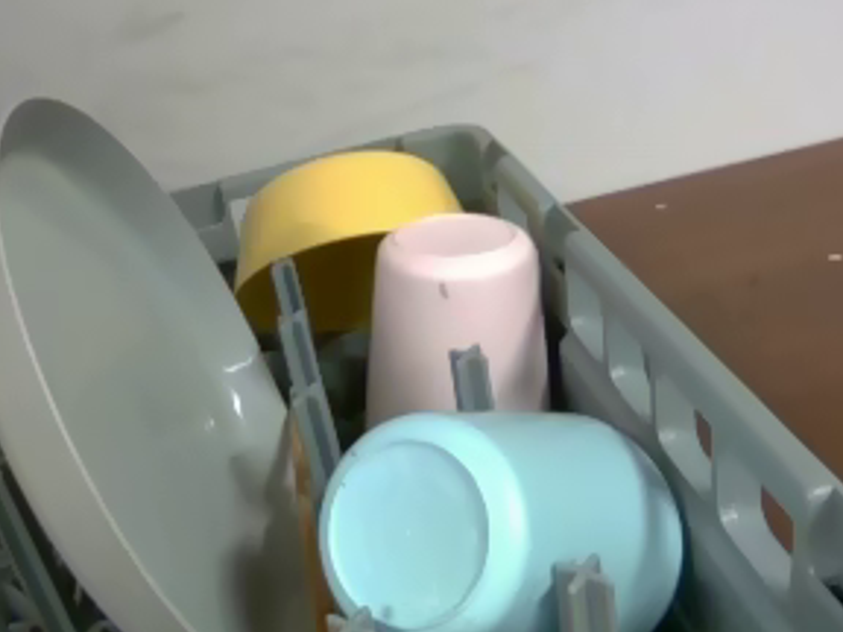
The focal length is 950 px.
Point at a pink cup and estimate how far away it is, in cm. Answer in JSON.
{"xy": [458, 261], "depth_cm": 33.0}
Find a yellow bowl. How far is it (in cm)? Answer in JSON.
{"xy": [341, 200], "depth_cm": 39.8}
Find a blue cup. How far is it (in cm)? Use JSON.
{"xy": [484, 495], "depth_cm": 21.4}
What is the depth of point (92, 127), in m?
0.294
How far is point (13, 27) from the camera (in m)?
0.543
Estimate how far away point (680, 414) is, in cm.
28.4
